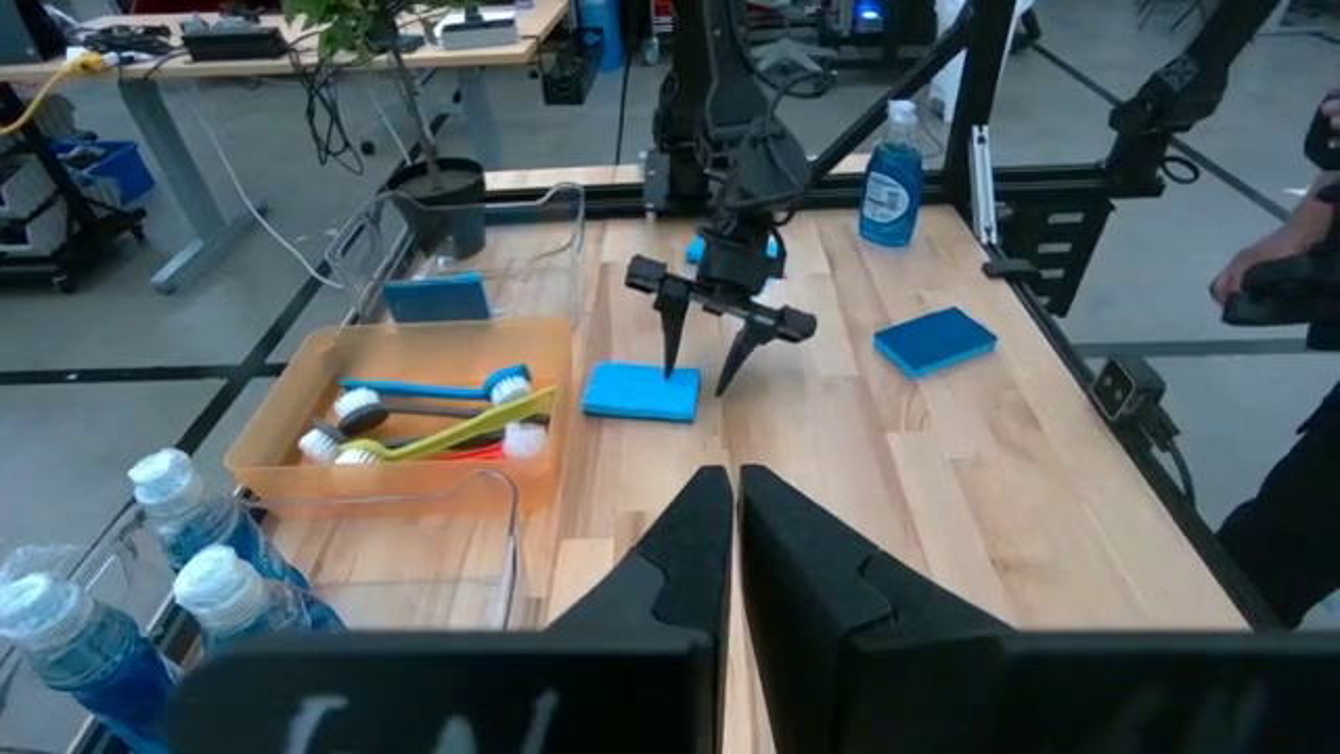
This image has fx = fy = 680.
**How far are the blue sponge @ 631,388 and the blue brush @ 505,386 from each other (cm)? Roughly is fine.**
11

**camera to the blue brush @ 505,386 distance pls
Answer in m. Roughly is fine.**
0.62

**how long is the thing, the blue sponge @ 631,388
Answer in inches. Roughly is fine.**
4

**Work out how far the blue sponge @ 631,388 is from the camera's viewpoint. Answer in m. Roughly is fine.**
0.64

